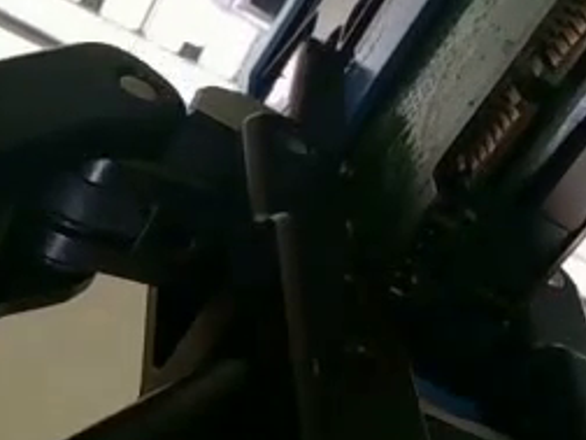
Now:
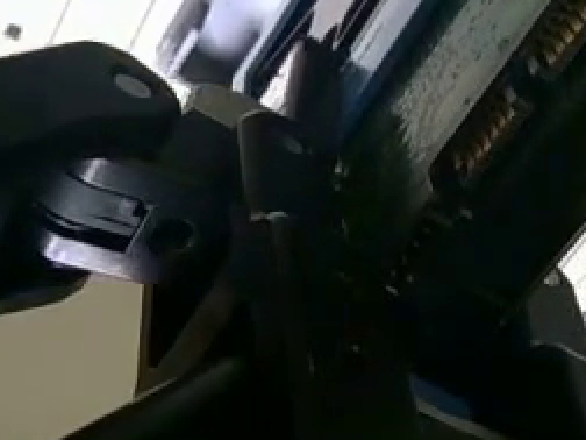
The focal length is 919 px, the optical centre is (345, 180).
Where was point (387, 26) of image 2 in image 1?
moved
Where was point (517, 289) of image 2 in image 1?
on the gripper
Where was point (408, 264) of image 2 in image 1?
on the gripper
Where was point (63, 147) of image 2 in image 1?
on the gripper
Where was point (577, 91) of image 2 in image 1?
moved
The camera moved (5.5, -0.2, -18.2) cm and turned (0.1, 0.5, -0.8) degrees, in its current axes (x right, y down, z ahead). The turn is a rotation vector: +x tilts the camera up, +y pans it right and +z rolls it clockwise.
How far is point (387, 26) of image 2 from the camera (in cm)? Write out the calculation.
In image 1: it moved, so can't triangulate
Depth by eye ~ 13.1 cm
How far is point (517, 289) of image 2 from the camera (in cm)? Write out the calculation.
In image 1: it moves with the camera, so can't triangulate
Depth by eye ~ 10.5 cm
